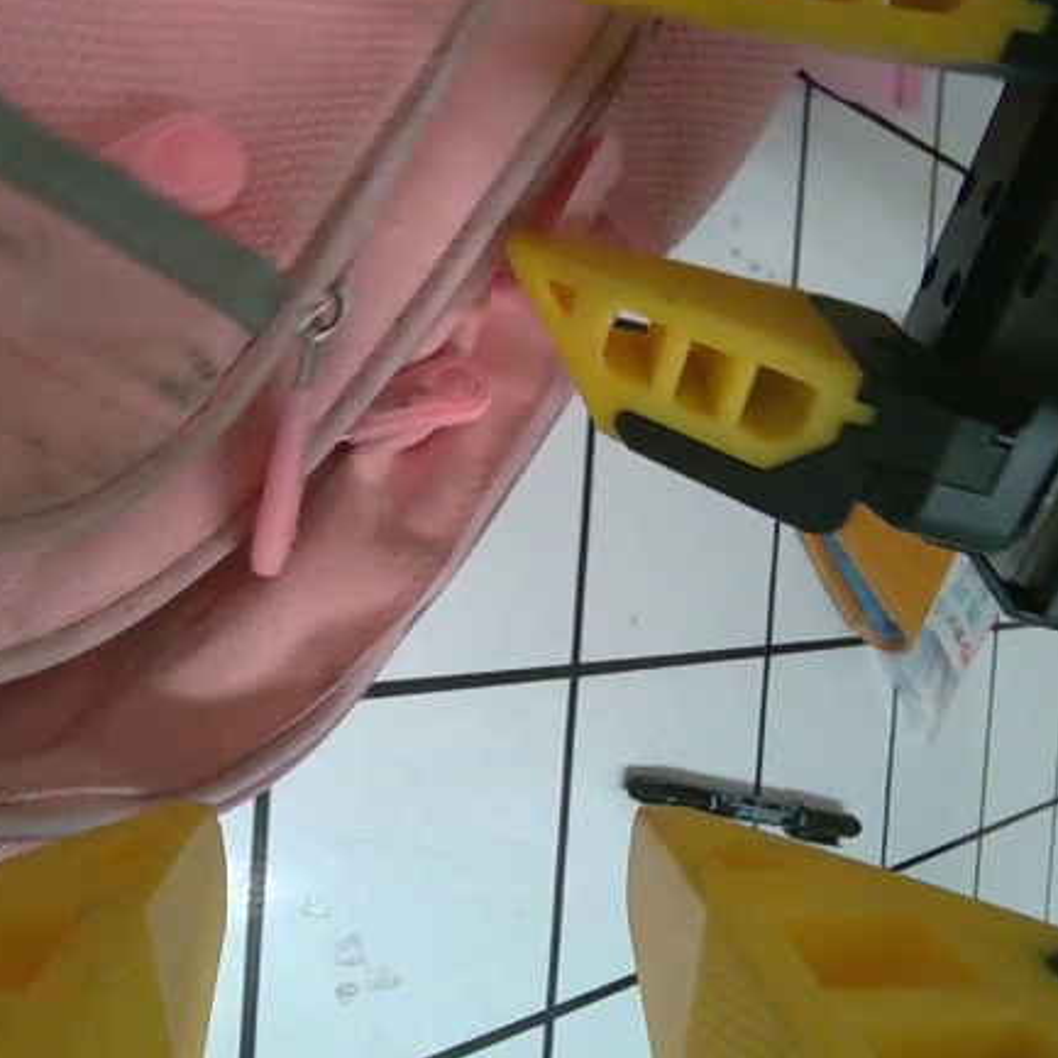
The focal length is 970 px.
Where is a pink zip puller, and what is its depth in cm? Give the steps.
Pixel: (274, 536)
Edges: (264, 578), (329, 289)
Size in pixels = √((329 - 264)² + (578 - 289)²) = 296 px
Real size ≈ 4.5 cm
Distance = focal length · real size / size in pixels = 970 · 4.5 / 296 = 14.7 cm
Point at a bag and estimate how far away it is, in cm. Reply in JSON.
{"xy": [96, 372], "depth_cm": 12.1}
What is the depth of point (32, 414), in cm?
11.8
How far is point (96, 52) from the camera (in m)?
0.121
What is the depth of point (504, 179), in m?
0.166
